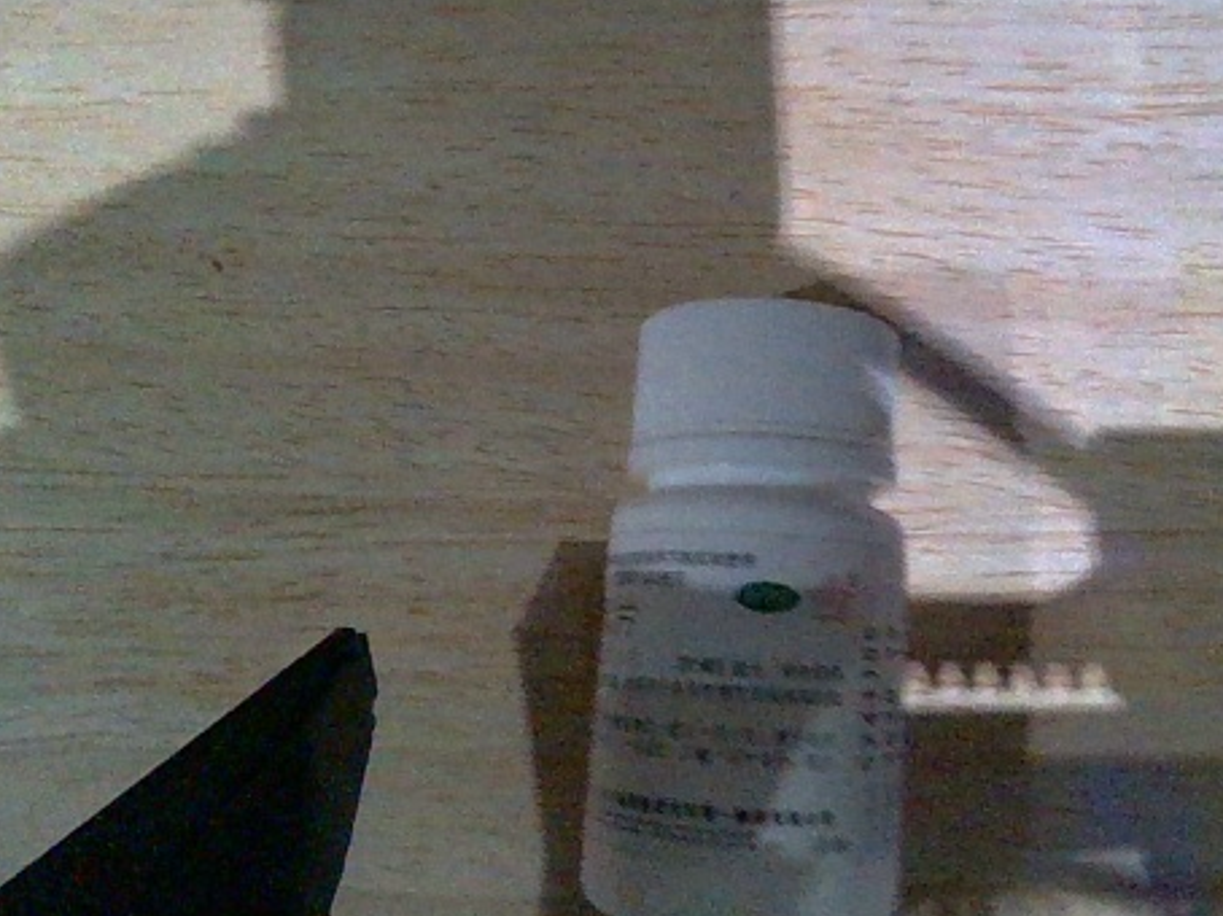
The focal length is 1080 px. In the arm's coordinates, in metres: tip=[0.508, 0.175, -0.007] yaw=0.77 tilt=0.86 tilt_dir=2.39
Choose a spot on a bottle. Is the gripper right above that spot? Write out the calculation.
Bottle: pixel (747, 664)
Spot straight below the gripper: (798, 673)
Gap right in the image ≈ -0.005 m
Gap up in the image ≈ -0.001 m
Image right, in the arm's axes = (cos(yaw), sin(yaw)) = (cos(0.77), sin(0.77)) = (0.718, 0.696)
Image up, in the arm's axes = (-sin(yaw), cos(yaw)) = (-0.696, 0.718)
Move = gap right × image right + gap up × image up = -0.005 × (0.718, 0.696) + (-0.001) × (-0.696, 0.718) = (-0.003, -0.004) m
New position = tip + move = (0.508, 0.175) + (-0.003, -0.004) = (0.505, 0.171) m
Distance to move = √((-0.003)² + (-0.004)²) = 0.005 m
Lined up (within 0.02 m)? 0.005 < 0.02, so yes
